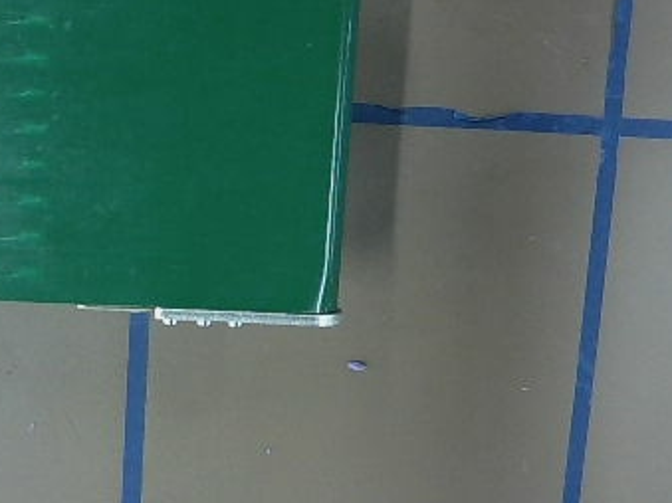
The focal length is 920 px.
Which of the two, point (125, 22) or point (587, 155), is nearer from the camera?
point (125, 22)

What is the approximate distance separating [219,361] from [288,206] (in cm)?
12.0

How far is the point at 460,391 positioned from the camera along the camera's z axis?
49.8 centimetres

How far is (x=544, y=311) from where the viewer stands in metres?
0.496

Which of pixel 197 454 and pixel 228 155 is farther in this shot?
pixel 197 454

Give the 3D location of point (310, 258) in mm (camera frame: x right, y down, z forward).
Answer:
(-11, 3, 396)

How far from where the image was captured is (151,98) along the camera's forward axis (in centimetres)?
37.4

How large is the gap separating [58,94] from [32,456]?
0.202m

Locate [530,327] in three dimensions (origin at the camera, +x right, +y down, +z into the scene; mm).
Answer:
(103, 40, 497)

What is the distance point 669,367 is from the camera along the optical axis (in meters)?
0.514

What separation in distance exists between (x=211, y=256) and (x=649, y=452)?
0.930 feet

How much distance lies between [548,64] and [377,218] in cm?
11.8

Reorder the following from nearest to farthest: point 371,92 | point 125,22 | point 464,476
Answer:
1. point 125,22
2. point 371,92
3. point 464,476

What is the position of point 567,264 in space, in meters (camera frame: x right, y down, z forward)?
(0.123, 0.007, 0.493)

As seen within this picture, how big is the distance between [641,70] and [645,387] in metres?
0.172

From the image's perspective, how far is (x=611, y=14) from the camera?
470 millimetres

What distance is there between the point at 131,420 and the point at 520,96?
0.855 feet

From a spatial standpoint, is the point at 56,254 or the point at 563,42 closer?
the point at 56,254

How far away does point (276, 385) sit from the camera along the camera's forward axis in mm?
482

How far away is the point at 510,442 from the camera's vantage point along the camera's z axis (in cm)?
50.8

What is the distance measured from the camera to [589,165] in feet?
1.588

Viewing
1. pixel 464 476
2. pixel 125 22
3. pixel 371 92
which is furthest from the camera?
pixel 464 476

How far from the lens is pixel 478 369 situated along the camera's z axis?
49.7 centimetres
